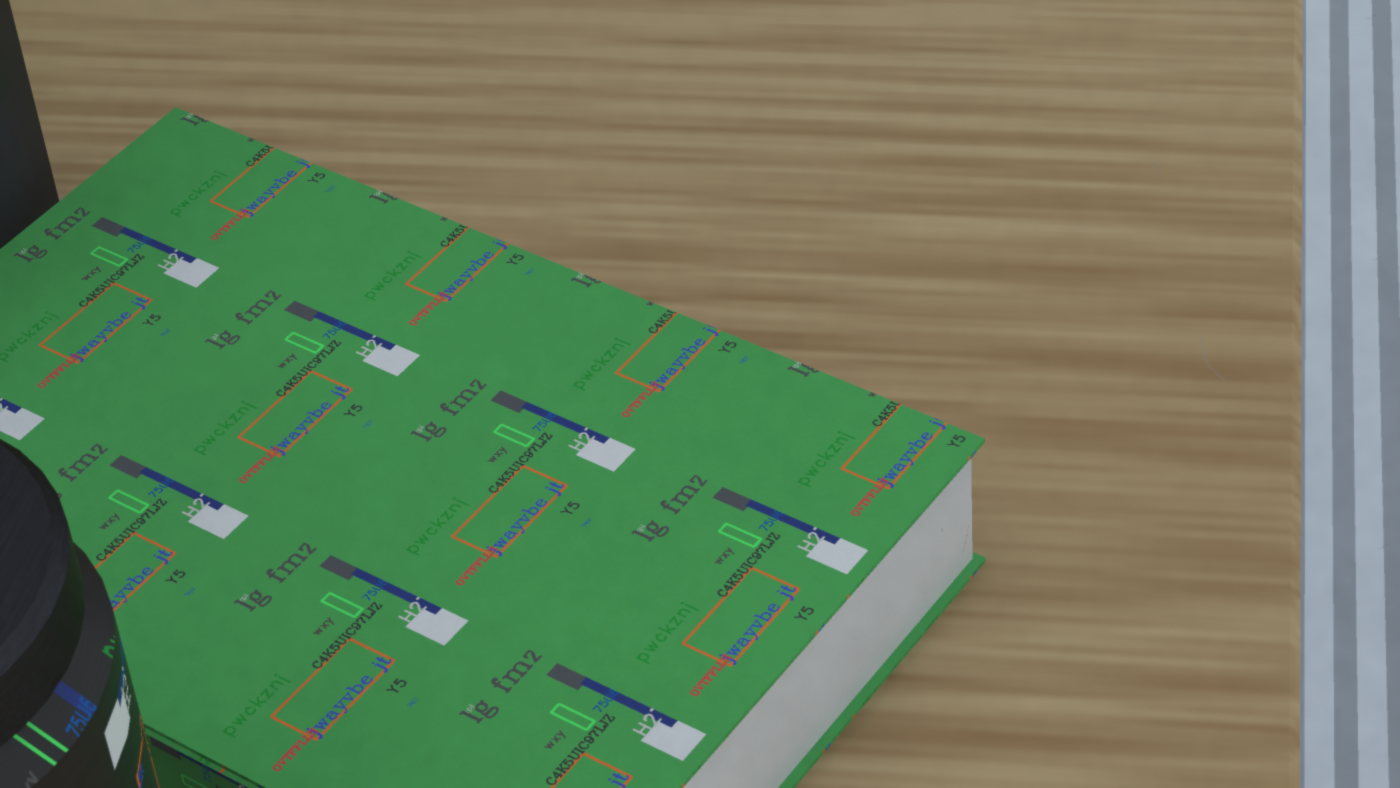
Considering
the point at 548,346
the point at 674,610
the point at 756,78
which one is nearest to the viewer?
the point at 674,610

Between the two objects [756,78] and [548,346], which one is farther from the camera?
[756,78]

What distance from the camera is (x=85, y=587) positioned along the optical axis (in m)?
0.466

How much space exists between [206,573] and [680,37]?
214mm

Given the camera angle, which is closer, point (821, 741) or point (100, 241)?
point (821, 741)

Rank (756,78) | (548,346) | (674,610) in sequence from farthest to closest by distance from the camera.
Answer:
1. (756,78)
2. (548,346)
3. (674,610)

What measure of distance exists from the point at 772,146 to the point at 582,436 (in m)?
0.132

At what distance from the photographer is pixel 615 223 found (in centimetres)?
70.6

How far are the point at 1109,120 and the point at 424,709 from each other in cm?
23.6

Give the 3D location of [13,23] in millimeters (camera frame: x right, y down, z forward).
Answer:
(-137, -74, 667)

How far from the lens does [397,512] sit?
59.9 cm

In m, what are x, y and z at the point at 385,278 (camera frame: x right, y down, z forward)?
(-0.061, -0.022, 0.647)

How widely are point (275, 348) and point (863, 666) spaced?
0.129 m

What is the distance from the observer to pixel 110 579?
1.940 ft

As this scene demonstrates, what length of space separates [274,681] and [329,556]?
1.20 inches

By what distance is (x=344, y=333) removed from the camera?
636 mm

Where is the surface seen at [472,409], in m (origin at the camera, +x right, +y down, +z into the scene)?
(-0.042, 0.003, 0.618)

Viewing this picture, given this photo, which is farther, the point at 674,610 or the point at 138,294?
the point at 138,294

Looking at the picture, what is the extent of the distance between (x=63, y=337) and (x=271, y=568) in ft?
0.262

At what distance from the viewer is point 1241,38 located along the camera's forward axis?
2.425 feet

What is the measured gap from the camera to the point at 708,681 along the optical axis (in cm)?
56.4

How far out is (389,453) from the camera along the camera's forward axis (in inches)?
24.04

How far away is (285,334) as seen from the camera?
63.7cm
